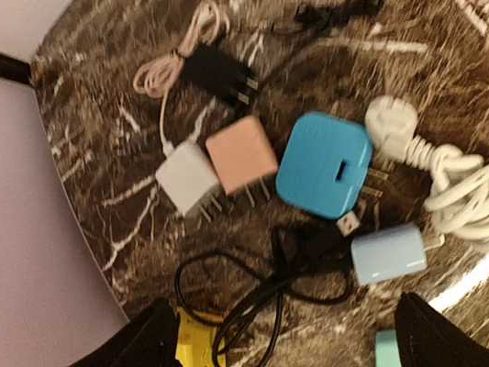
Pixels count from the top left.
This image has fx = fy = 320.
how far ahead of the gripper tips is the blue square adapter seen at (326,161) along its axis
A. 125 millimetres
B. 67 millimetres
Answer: A
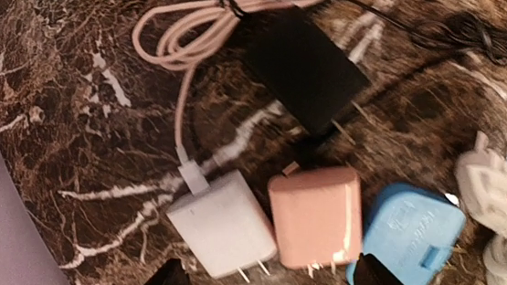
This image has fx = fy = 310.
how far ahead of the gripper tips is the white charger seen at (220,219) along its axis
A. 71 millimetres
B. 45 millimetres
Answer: B
